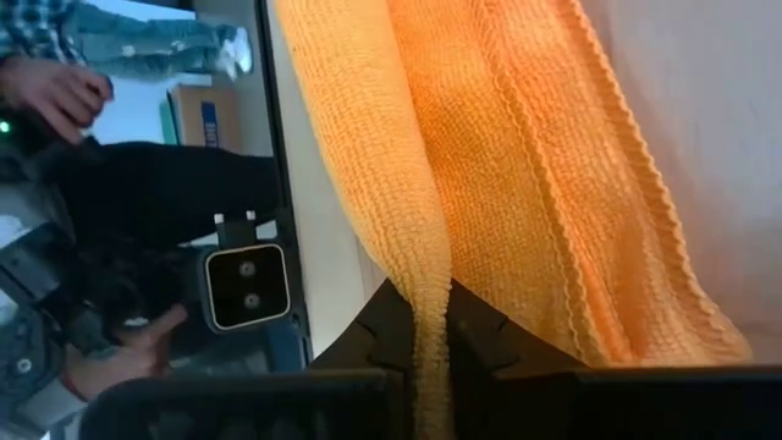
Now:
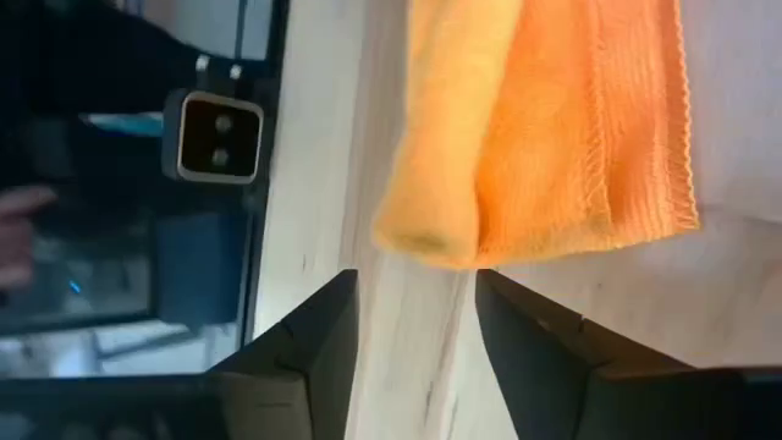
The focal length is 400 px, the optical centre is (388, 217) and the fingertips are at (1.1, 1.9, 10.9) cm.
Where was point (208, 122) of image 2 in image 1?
[232, 274]
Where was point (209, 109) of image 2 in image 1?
[232, 259]
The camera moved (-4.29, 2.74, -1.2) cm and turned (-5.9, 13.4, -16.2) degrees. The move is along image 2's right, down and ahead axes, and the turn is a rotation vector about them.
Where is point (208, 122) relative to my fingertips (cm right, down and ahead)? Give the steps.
Same point in image 1: (232, 274)
Lens distortion: small
Corrected for the turn = (232, 274) rotated by (5.9, -13.4, 16.2) degrees = (108, 172)
Parallax in x = 108 - 208 = -100 px
Pixels from centre = 108 - 388 = -280 px
Depth = (focal length · move right - pixels from centre · move ahead) / parallax = (400 · (-4.29) - (-280) · (-1.2)) / (-100) = (-1716 - 336) / (-100) = -2052 / (-100) = 20.5 cm
Right of the camera = (x - centre x) · depth / focal length = (208 - 388) · 20.5 / 400 = -9.2 cm
Down from the camera = (y - centre y) · depth / focal length = (122 - 217) · 20.5 / 400 = -4.9 cm
From the fingertips = (right, down, depth) - fingertips = (-9.2, -4.9, 20.5) - (1.1, 1.9, 10.9) = (-10.3, -6.8, 9.6) cm
Would the fingertips close on that exact spot? no
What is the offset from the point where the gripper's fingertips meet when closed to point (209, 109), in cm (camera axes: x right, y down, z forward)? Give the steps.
Same point in image 1: (232, 259)
Lens distortion: small
Corrected for the turn = (232, 259) rotated by (5.9, -13.4, 16.2) degrees = (112, 155)
Parallax in x = 112 - 209 = -97 px
Pixels from centre = 112 - 388 = -276 px
Depth = (focal length · move right - pixels from centre · move ahead) / parallax = (400 · (-4.29) - (-276) · (-1.2)) / (-97) = (-1716 - 331.2) / (-97) = -2047.2 / (-97) = 21.1 cm
Right of the camera = (x - centre x) · depth / focal length = (209 - 388) · 21.1 / 400 = -9.4 cm
Down from the camera = (y - centre y) · depth / focal length = (109 - 217) · 21.1 / 400 = -5.7 cm
From the fingertips = (right, down, depth) - fingertips = (-9.4, -5.7, 21.1) - (1.1, 1.9, 10.9) = (-10.5, -7.6, 10.2) cm
Would the fingertips close on that exact spot? no
